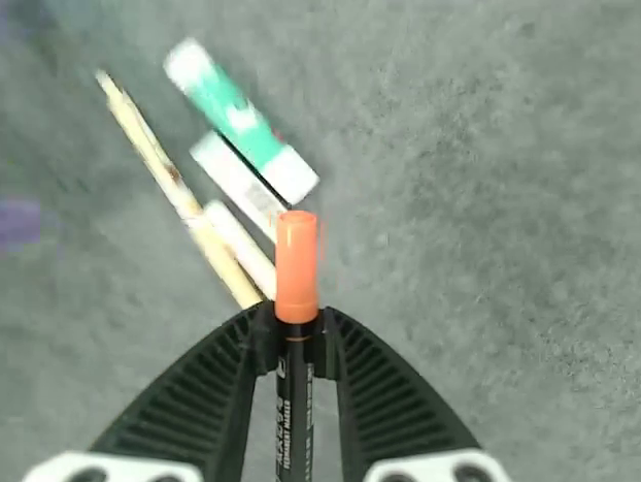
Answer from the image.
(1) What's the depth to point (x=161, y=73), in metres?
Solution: roughly 0.221 metres
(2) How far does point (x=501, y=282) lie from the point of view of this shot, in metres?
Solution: roughly 0.261 metres
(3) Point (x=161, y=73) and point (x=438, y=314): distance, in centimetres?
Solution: roughly 19.0 centimetres
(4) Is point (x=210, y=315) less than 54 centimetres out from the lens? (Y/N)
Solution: Y
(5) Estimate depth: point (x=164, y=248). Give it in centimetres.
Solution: roughly 23.9 centimetres
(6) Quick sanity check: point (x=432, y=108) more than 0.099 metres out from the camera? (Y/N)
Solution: Y
